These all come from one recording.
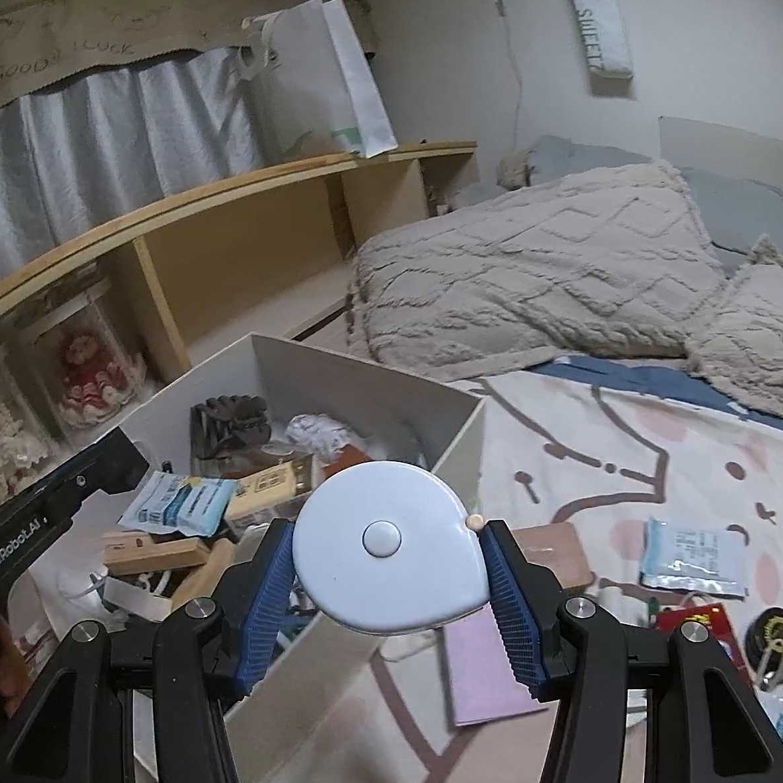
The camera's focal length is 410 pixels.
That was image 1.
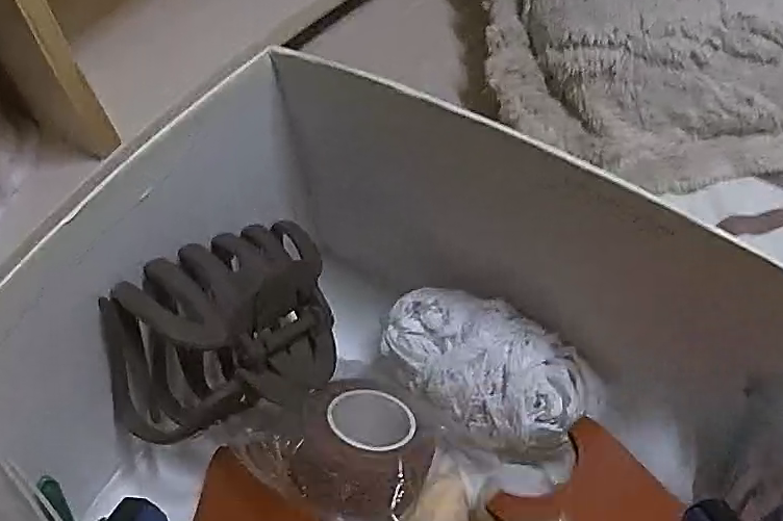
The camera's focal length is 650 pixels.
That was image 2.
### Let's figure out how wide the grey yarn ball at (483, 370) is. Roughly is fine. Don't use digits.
four centimetres

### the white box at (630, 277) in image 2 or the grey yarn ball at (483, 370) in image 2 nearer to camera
the white box

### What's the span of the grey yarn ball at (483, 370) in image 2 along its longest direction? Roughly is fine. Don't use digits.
eight centimetres

